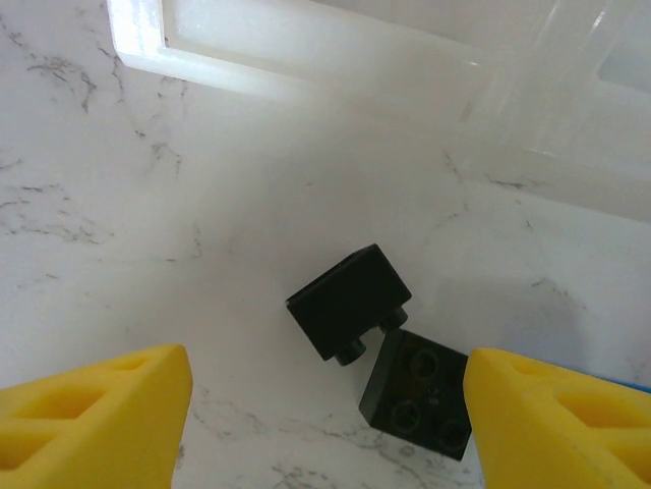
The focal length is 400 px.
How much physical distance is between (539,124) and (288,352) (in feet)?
0.356

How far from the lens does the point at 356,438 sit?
139 millimetres

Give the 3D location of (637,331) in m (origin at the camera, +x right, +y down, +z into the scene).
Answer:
(0.123, 0.035, 0.155)

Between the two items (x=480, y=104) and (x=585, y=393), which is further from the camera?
(x=480, y=104)

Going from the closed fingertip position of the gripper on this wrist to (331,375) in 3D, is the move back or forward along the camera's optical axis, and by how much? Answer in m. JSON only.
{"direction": "forward", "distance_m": 0.045}

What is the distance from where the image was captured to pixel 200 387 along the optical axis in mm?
135

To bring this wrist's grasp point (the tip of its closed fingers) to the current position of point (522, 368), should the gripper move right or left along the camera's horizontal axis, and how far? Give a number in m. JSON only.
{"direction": "right", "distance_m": 0.039}

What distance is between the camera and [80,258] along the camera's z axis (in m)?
0.136

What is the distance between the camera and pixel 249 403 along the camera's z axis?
136 millimetres

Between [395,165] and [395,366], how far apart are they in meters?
0.073

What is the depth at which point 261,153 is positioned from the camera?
0.147m

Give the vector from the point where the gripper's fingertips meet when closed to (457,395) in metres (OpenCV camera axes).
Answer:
(0.041, 0.018, 0.030)

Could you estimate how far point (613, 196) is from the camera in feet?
0.527

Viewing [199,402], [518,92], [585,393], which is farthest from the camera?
[199,402]

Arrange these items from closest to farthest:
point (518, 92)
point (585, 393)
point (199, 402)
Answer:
point (585, 393) → point (518, 92) → point (199, 402)

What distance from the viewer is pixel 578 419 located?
2.43 inches

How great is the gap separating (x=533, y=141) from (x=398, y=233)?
0.176 ft

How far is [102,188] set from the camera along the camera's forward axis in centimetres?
13.9

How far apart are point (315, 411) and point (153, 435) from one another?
7.2cm

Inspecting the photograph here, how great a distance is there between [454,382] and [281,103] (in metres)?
0.115

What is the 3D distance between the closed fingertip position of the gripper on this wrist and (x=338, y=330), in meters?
0.018

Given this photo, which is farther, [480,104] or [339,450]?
[339,450]

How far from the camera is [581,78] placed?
0.108 meters

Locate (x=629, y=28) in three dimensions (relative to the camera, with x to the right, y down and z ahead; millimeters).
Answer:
(129, -91, 167)

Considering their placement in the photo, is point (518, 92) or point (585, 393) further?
point (518, 92)

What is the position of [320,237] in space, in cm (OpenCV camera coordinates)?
(-0.1, -0.2, 14.6)

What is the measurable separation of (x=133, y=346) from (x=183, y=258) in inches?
1.34
